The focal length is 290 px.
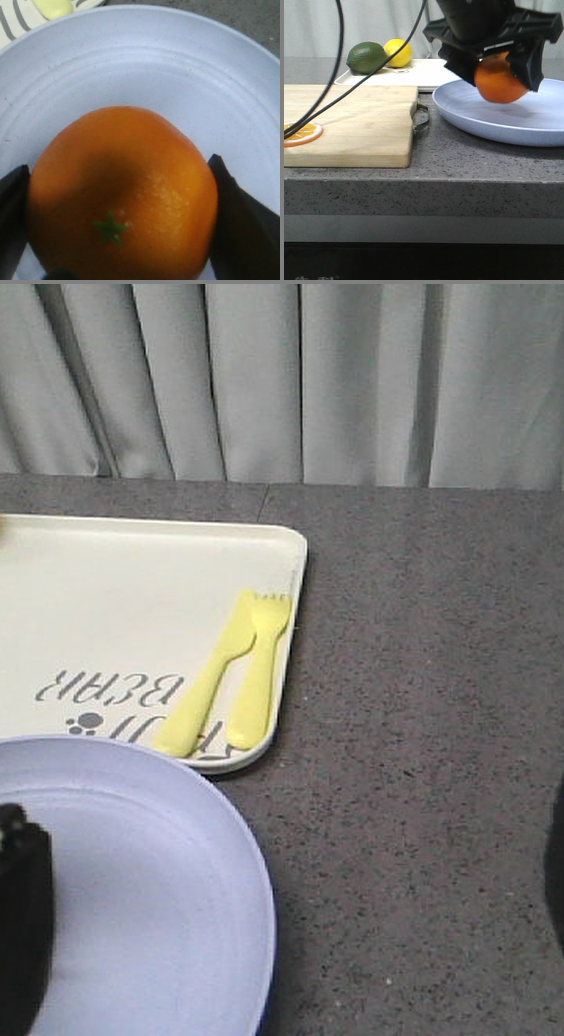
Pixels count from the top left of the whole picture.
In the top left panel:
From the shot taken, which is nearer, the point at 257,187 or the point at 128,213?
the point at 128,213

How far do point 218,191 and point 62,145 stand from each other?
0.058m

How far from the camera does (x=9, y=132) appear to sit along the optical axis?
16.5 cm

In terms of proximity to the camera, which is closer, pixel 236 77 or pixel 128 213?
pixel 128 213

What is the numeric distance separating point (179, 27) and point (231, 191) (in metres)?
0.124

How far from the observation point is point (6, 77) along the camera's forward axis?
0.157 m

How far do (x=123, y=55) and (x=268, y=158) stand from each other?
0.114 meters

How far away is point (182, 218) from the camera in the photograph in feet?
0.286

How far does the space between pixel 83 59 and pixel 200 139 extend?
9.2cm

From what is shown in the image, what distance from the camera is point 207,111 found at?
0.639 ft

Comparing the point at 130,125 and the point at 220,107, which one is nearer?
the point at 130,125

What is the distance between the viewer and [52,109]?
0.176 metres

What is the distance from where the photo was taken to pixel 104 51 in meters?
0.182

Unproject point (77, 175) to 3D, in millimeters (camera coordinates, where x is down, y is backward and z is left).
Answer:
(11, -88, 19)

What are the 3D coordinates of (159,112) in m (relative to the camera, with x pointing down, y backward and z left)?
(-0.018, -0.188, -0.012)

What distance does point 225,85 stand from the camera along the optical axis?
194mm

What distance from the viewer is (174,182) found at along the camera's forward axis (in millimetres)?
89

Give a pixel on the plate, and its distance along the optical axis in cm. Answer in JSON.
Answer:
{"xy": [143, 64], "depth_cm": 19.1}
